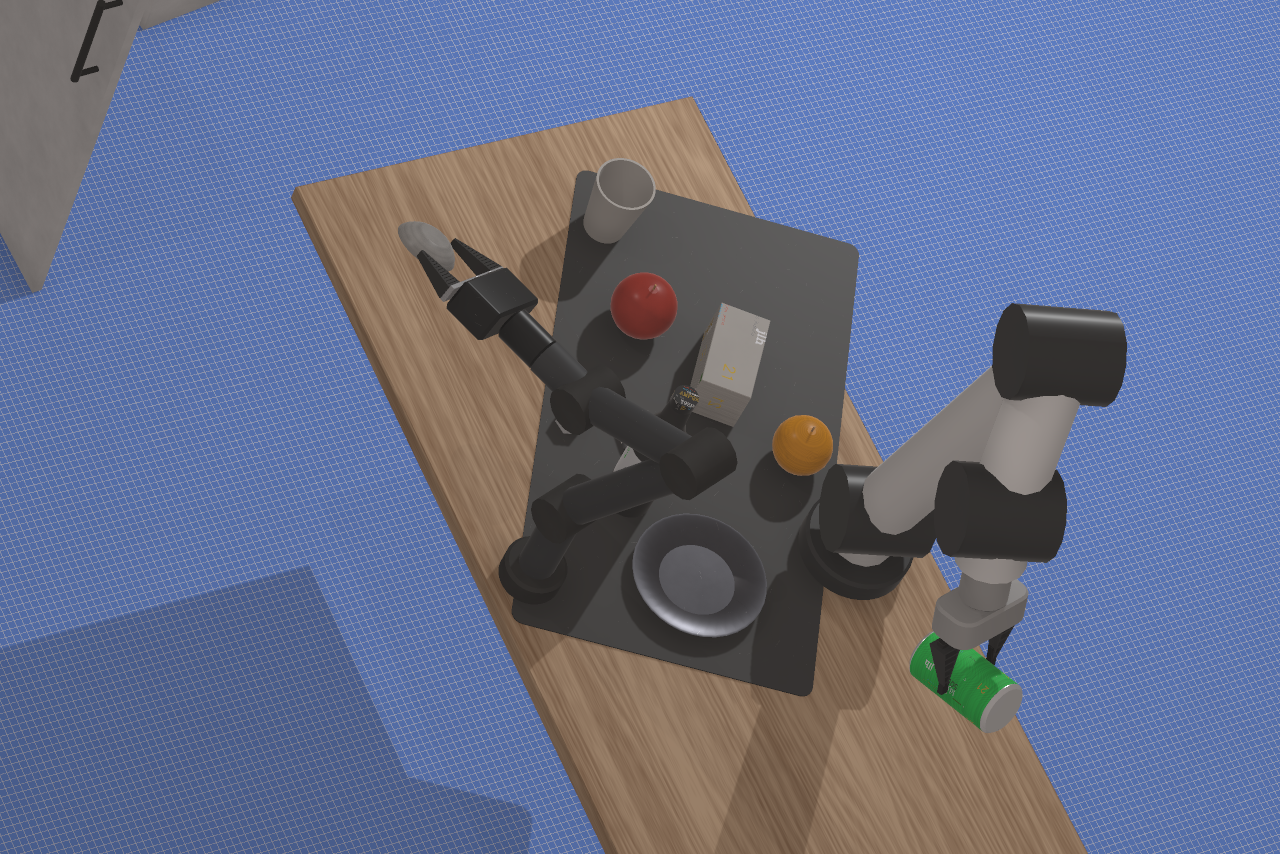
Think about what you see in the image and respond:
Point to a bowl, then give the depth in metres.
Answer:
(427, 242), 5.387 metres

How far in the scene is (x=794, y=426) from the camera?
5.741 m

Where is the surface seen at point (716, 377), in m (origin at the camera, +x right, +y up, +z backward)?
(0.092, 0.059, -5.736)

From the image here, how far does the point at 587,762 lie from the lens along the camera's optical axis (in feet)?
18.007

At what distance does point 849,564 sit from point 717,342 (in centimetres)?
31.6

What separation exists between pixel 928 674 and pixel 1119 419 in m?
1.505

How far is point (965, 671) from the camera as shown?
17.533ft

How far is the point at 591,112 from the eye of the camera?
267.75 inches

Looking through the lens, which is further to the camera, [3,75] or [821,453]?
[3,75]

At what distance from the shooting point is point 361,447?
6.391 metres

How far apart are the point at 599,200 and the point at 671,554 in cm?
45.8

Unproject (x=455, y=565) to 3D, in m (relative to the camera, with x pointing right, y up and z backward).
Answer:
(-0.245, -0.184, -6.339)

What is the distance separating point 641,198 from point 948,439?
657mm

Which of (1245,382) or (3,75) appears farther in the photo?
(1245,382)

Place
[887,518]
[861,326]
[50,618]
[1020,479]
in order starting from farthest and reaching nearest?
[861,326], [50,618], [887,518], [1020,479]

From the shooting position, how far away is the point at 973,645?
5.279 m

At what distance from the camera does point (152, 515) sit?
6.238m

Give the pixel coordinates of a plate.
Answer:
[699,575]

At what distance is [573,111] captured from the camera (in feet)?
22.284
